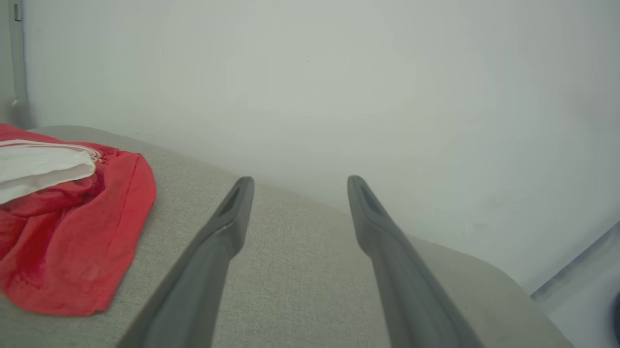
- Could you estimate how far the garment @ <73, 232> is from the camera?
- 8.2 inches.
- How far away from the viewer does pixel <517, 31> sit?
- 21.2 inches.
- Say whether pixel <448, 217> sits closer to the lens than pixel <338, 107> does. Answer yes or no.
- No.
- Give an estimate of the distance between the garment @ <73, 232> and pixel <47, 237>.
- 1.1 inches.
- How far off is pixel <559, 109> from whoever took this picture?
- 24.3 inches.
